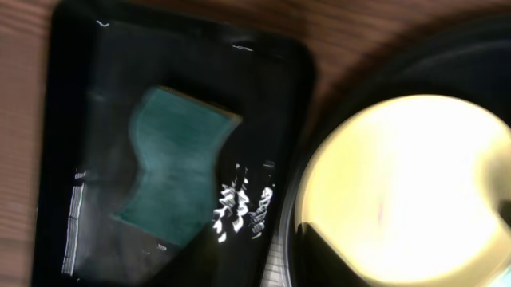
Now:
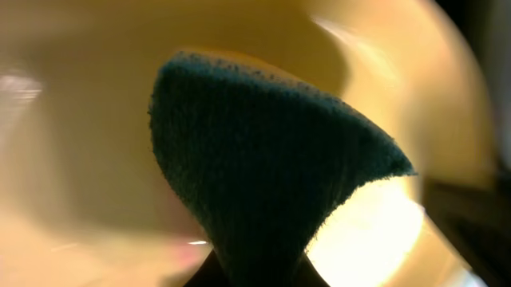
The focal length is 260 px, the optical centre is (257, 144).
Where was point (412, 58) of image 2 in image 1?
out of view
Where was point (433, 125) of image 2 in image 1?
out of view
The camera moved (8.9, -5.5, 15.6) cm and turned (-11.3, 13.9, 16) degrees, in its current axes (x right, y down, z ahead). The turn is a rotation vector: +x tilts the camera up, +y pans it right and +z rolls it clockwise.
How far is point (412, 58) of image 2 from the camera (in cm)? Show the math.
In image 1: out of view, so can't triangulate
Depth by eye ~ 9.7 cm
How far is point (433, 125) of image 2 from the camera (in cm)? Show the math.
In image 1: out of view, so can't triangulate
Depth by eye ~ 10.8 cm
